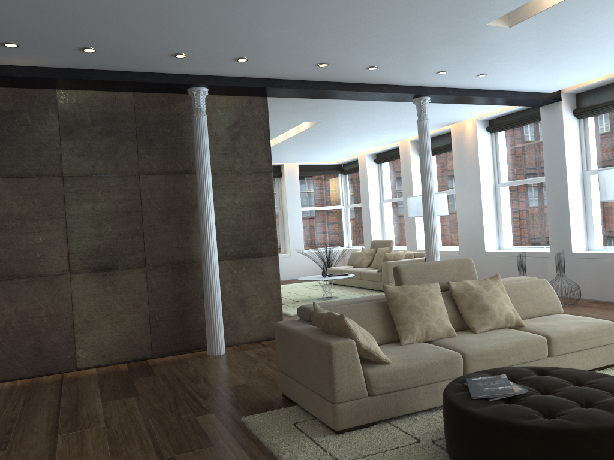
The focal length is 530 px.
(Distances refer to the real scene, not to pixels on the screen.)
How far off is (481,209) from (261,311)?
4956 millimetres

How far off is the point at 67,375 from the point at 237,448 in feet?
9.50

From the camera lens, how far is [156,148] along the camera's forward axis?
5.84 metres

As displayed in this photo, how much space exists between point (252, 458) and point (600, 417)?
1.82 metres

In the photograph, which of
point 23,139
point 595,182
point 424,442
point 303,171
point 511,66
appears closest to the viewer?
point 424,442

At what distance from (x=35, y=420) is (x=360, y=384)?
2519 mm

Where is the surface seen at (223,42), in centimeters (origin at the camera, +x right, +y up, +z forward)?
(-74, 166, 471)

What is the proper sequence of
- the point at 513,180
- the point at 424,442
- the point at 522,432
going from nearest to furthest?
the point at 522,432 < the point at 424,442 < the point at 513,180

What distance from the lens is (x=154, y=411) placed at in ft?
13.1

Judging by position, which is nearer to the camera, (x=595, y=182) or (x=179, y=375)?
(x=179, y=375)

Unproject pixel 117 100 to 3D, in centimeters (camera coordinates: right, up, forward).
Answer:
(-202, 138, 569)

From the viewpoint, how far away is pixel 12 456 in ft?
10.9

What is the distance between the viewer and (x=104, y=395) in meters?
4.54

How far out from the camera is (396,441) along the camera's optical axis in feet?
10.2

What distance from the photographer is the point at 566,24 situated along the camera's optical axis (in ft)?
16.0

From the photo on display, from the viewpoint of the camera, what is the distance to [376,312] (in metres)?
4.06

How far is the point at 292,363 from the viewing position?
383cm

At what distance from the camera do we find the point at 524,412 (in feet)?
8.19

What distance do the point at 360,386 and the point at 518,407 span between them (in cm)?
102

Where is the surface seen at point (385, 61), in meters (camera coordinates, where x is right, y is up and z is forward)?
(0.83, 1.78, 5.62)

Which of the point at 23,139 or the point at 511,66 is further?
the point at 511,66

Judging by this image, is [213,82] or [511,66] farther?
[511,66]

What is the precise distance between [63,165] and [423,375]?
414 cm
